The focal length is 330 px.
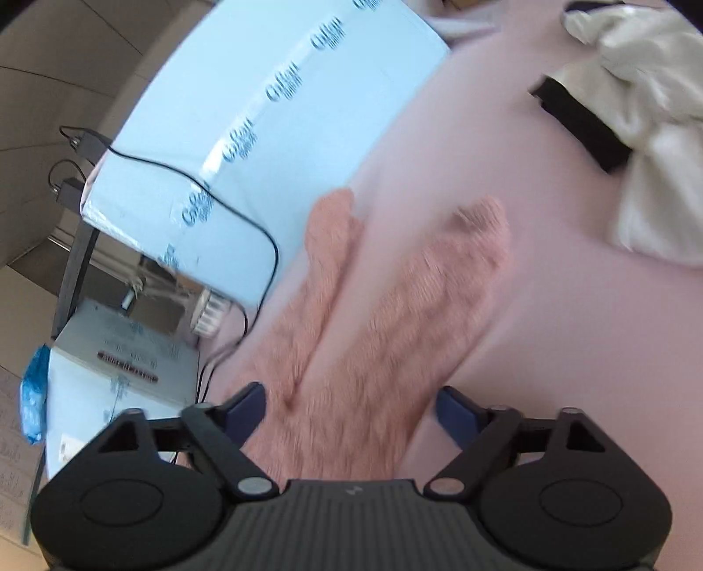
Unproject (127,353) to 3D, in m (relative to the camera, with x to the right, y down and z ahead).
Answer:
(-0.390, 0.073, 0.467)

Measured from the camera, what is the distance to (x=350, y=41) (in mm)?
287

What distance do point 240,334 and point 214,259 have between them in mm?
131

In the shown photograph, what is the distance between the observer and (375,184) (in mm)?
322

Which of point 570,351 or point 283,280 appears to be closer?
point 570,351

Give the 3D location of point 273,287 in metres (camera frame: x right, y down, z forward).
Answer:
(-0.101, -0.030, 0.410)

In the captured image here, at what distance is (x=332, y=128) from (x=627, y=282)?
1.110 feet

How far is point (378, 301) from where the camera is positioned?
228mm

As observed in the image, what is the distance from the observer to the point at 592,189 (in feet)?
0.425

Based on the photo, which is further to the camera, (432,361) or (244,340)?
(244,340)

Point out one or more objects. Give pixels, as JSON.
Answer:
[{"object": "sweater", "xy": [378, 316]}]

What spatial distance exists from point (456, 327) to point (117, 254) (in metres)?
3.976

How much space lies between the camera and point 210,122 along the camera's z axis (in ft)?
0.942

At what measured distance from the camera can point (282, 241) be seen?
0.385 metres

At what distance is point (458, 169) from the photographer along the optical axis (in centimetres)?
22.6

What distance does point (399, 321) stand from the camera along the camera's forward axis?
19.6 centimetres

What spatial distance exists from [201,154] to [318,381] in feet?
0.883

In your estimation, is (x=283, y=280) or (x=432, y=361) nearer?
(x=432, y=361)
